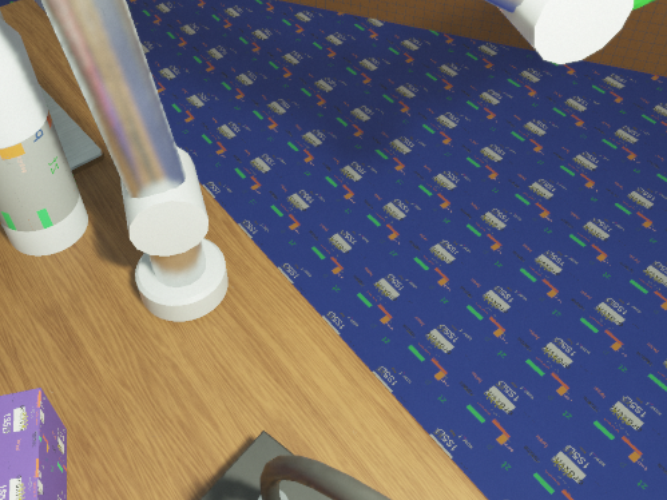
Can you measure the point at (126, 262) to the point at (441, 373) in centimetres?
113.2

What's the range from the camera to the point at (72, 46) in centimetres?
46.1

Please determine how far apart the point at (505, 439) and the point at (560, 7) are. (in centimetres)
134.3

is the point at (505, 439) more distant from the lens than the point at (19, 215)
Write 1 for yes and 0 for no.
1

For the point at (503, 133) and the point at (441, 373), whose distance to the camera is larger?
point at (503, 133)

